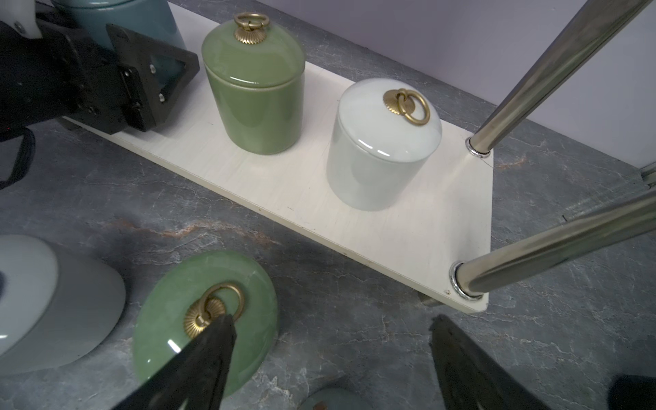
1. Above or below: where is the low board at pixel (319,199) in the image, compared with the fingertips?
above
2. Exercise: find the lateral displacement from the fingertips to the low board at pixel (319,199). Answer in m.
0.011 metres to the left
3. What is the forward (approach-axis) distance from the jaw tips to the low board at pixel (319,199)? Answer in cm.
12.6 centimetres
